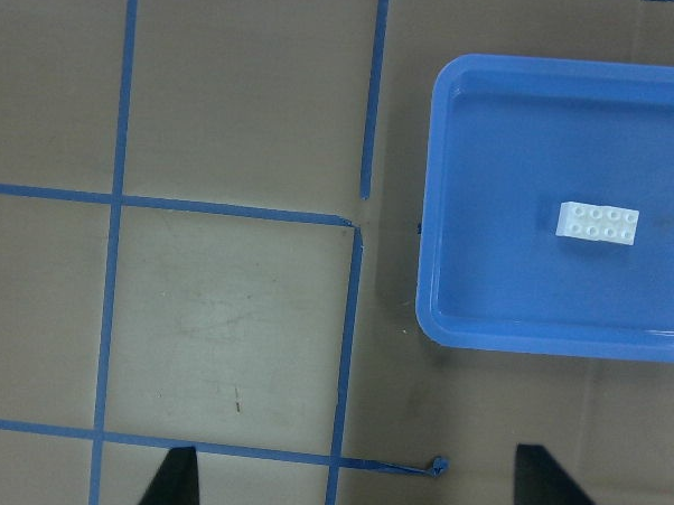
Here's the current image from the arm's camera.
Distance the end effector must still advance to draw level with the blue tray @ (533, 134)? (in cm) It's 34.8 cm.
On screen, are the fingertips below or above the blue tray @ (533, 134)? In the image, the fingertips are below the blue tray @ (533, 134).
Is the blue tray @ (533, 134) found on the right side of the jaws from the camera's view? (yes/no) yes
